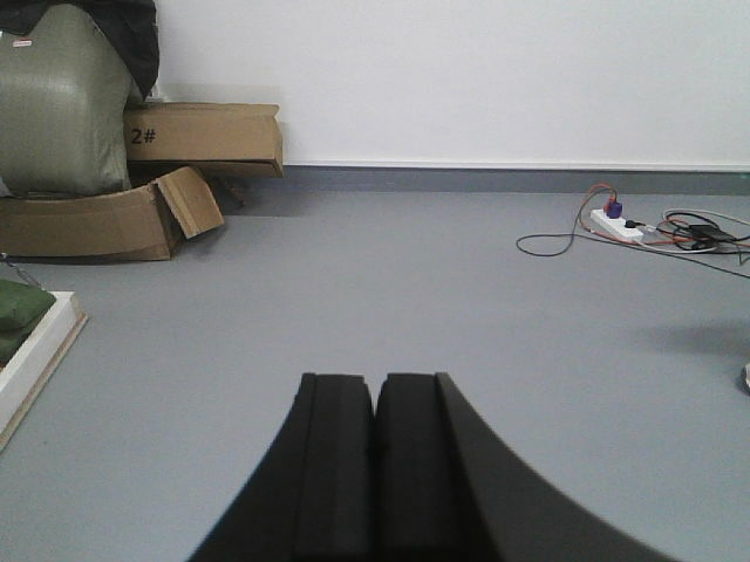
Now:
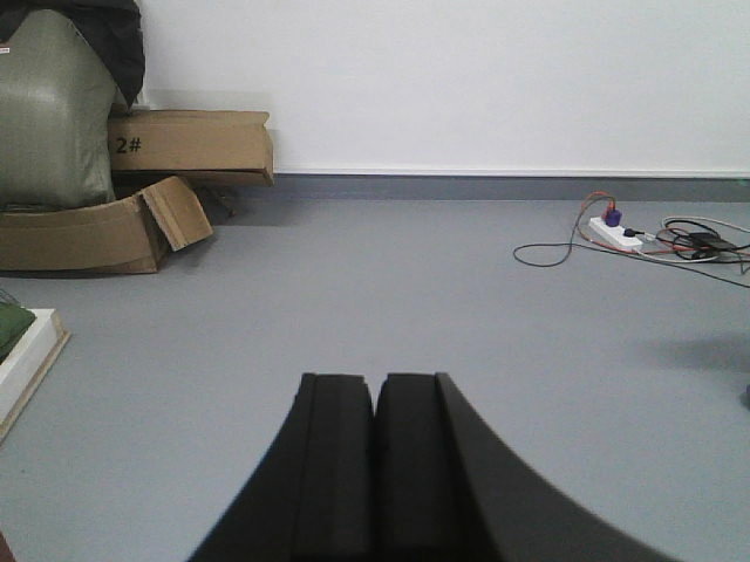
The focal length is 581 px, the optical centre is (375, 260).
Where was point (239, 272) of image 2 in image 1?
[250, 259]
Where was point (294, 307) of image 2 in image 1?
[303, 293]
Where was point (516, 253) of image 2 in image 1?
[519, 243]
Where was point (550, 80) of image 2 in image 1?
[554, 74]
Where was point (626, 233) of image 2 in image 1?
[627, 224]
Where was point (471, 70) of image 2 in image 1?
[477, 65]
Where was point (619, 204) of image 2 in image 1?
[620, 196]
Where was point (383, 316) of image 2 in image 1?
[389, 302]
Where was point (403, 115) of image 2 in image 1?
[410, 108]
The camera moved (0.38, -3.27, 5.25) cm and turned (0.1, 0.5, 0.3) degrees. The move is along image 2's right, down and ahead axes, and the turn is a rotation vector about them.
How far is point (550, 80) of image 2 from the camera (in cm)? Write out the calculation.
Match in image 1: (554, 74)
Lens distortion: small
Corrected for the turn = (554, 74) rotated by (-0.1, -0.5, -0.3) degrees = (547, 75)
Disparity in y = 75 - 80 = -5 px, too small to triangulate
Depth by eye ≈ 209.9 cm
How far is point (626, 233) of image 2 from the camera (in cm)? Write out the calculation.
Match in image 1: (627, 224)
Lens distortion: small
Corrected for the turn = (627, 224) rotated by (-0.1, -0.5, -0.3) degrees = (621, 224)
Disparity in y = 224 - 233 = -9 px, too small to triangulate
Depth by eye ≈ 206.6 cm
